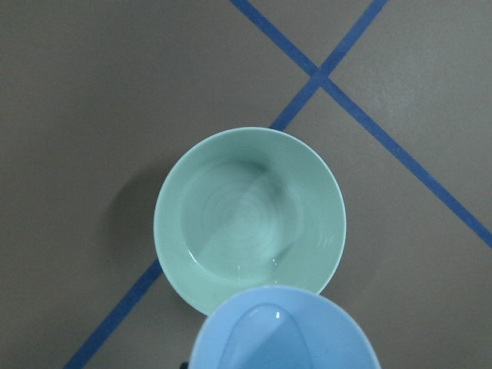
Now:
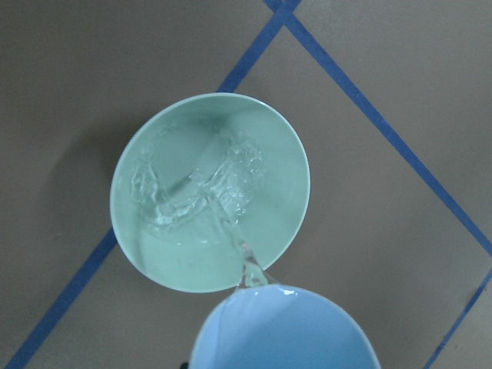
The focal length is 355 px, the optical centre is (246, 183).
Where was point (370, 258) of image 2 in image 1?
[430, 330]
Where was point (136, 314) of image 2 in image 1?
[169, 350]
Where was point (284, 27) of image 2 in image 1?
[320, 88]
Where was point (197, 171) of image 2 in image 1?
[237, 207]
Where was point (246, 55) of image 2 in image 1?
[286, 110]
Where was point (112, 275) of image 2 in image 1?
[151, 303]
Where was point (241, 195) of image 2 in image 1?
[280, 236]
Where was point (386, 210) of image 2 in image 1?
[444, 273]
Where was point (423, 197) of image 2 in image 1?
[489, 264]
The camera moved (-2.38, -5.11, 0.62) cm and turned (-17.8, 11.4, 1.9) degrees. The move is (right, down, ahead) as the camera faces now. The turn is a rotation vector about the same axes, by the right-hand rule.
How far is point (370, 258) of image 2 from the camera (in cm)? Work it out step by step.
Match in image 1: (430, 330)
Lens distortion: small
Corrected for the turn = (430, 330) rotated by (17.8, -11.4, -1.9) degrees = (341, 202)
Disparity in y = 202 - 258 = -56 px
Pixels from centre = 202 - 183 = 19 px
Depth = (focal length × move down - pixels from centre × move ahead) / disparity = (355 × (-5.11) - 19 × 0.62) / (-56) = (-1814.05 - 11.78) / (-56) = -1825.83 / (-56) = 32.6 cm
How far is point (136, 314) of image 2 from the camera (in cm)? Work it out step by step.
Match in image 1: (169, 350)
Lens distortion: small
Corrected for the turn = (169, 350) rotated by (17.8, -11.4, -1.9) degrees = (105, 238)
Disparity in y = 238 - 314 = -76 px
Pixels from centre = 238 - 183 = 55 px
Depth = (focal length × move down - pixels from centre × move ahead) / disparity = (355 × (-5.11) - 55 × 0.62) / (-76) = (-1814.05 - 34.1) / (-76) = -1848.15 / (-76) = 24.3 cm
